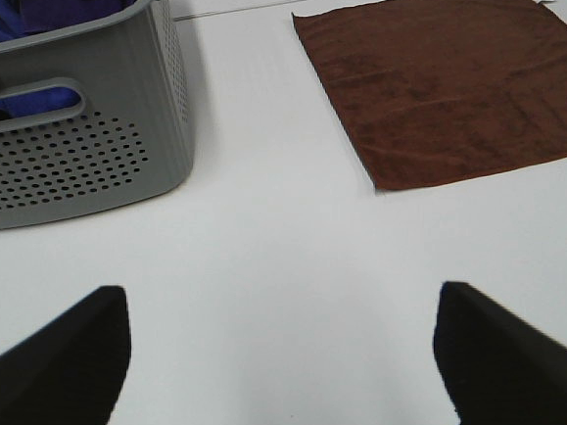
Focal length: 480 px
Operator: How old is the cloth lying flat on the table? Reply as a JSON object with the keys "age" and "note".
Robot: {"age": null, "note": "The cloth's age can't be told from the photo."}
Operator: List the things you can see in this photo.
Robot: Plastic basket, dark blue fabric, brown cloth, white table, black gripper fingers
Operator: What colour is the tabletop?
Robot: The tabletop is white.
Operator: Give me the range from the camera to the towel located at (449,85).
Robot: It's about 21.8in away.
